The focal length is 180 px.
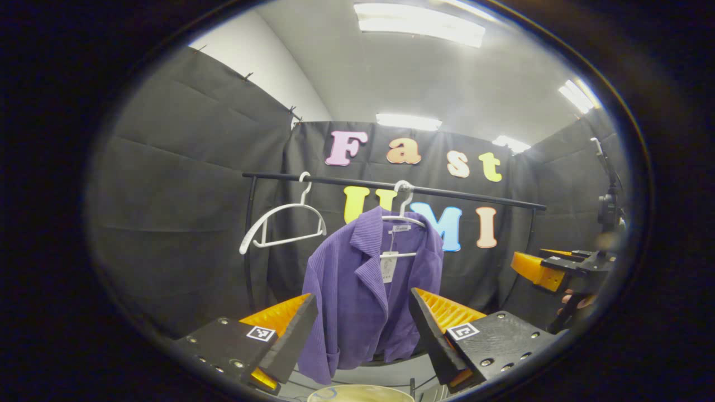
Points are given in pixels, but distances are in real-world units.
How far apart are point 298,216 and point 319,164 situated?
0.431m

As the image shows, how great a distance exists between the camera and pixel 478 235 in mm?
845

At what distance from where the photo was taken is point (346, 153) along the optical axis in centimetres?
119.2

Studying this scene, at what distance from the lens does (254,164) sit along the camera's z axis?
3.130ft

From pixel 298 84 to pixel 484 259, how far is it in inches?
100.29

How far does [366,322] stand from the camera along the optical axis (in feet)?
1.082

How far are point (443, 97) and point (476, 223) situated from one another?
2.278m

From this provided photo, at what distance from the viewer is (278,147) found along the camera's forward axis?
1155mm

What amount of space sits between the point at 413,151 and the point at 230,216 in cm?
124.6

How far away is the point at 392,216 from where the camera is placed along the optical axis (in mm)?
404

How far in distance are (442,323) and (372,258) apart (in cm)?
23.3

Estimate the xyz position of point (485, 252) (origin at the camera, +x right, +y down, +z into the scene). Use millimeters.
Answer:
(753, 319, 819)

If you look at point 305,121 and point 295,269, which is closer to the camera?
point 295,269

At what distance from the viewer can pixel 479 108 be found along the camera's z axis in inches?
73.22

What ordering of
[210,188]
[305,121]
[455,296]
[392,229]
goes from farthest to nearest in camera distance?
[305,121] > [455,296] > [210,188] > [392,229]

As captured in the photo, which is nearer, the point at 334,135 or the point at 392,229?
the point at 392,229

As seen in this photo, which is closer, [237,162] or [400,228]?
[400,228]

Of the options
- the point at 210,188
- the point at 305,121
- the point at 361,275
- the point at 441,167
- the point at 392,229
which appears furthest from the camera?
the point at 305,121

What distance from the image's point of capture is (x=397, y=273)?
434 mm

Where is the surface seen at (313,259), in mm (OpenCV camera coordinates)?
(-79, 113, 298)

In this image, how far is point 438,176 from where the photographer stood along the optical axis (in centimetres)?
102.8

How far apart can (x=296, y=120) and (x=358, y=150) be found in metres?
0.706

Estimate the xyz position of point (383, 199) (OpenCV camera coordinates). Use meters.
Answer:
(0.160, -0.034, 1.091)
